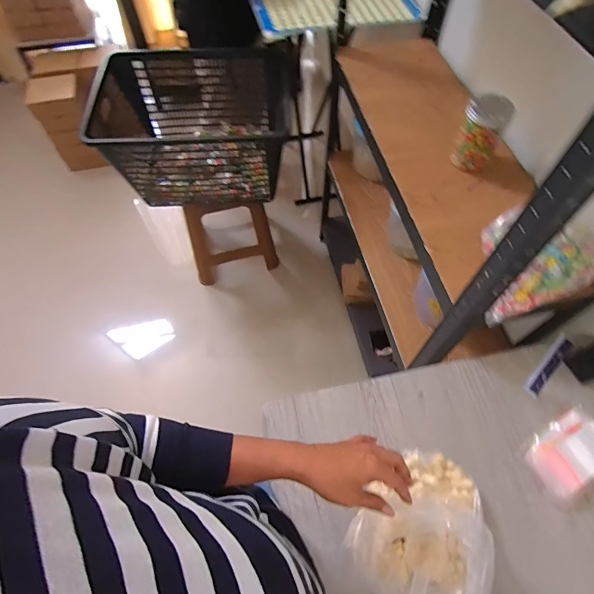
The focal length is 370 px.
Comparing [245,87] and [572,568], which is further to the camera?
[245,87]

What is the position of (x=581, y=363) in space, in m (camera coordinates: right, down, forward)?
(0.536, 0.126, 0.688)

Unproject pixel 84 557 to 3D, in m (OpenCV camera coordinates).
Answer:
(-0.101, 0.124, 0.177)

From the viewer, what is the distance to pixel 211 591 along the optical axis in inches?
8.43

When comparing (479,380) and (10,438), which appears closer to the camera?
(10,438)

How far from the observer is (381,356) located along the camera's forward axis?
4.661 ft

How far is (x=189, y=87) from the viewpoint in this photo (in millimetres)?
1402

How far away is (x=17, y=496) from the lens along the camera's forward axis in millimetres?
174

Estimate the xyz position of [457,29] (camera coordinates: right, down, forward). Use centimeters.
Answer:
(43.7, -72.6, 102.2)

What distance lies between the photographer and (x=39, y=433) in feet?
0.683

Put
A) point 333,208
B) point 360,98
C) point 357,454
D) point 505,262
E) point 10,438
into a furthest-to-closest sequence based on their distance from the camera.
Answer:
point 333,208 → point 360,98 → point 505,262 → point 357,454 → point 10,438

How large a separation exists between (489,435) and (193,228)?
1215mm

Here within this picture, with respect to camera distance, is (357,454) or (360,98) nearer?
(357,454)

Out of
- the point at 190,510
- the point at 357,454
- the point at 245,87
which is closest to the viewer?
the point at 190,510

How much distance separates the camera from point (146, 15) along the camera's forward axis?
2.264 m

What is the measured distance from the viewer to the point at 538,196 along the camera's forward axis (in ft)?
1.396

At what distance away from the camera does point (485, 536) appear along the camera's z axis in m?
0.499

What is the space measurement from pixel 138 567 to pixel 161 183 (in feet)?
3.997

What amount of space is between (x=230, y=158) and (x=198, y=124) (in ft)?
1.593

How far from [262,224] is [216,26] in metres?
0.826

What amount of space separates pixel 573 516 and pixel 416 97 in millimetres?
1030

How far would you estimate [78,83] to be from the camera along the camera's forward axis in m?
2.160

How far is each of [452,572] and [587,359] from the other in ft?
1.477
